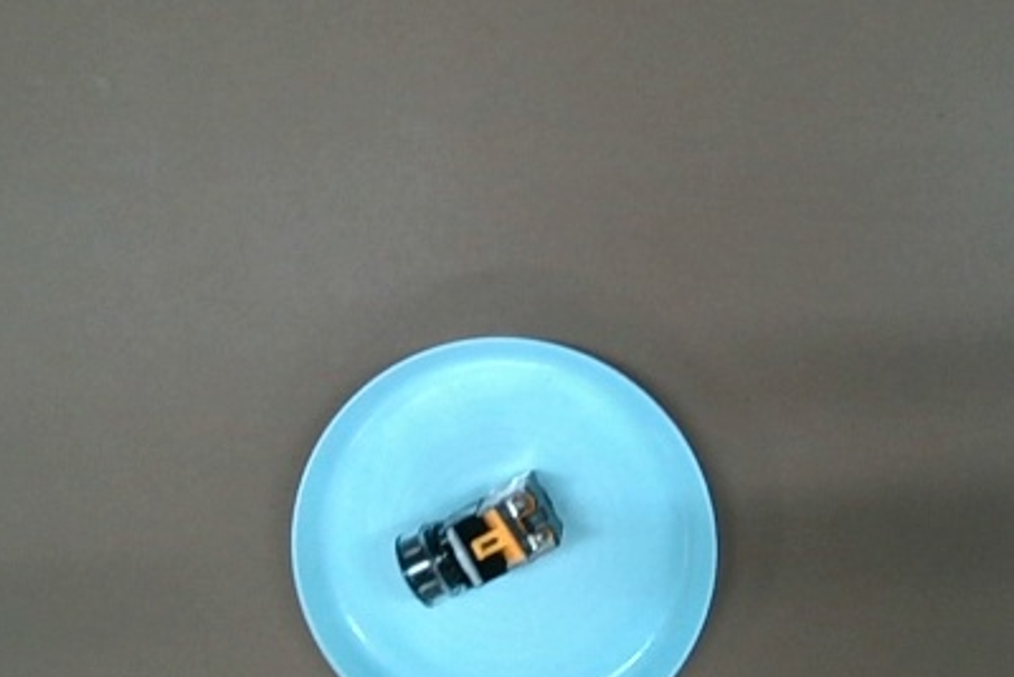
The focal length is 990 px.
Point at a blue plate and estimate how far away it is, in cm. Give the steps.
Position in the image: (533, 663)
Edge pixels: (292, 547), (716, 547)
Size in the image = 716 - 292 = 424 px
Physical size ~ 18.6 cm
Depth = focal length * physical size / size in the image = 990 * 18.6 / 424 = 43.4 cm
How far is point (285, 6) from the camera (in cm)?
43.4
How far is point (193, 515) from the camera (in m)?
0.456
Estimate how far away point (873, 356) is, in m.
0.426
